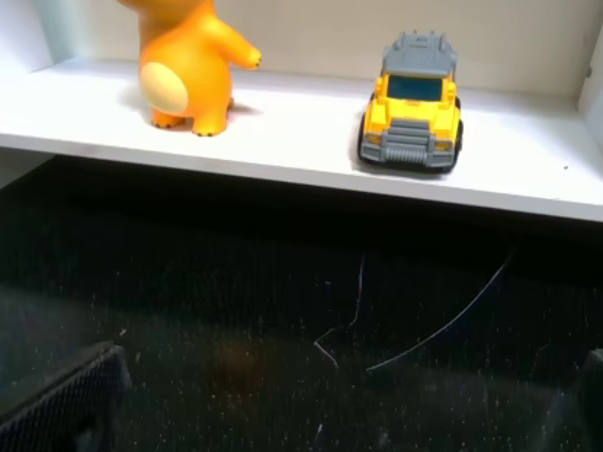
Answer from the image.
(1) How far should the jaws open to grab the yellow truck near (414, 103) in mm?
Solution: 52 millimetres
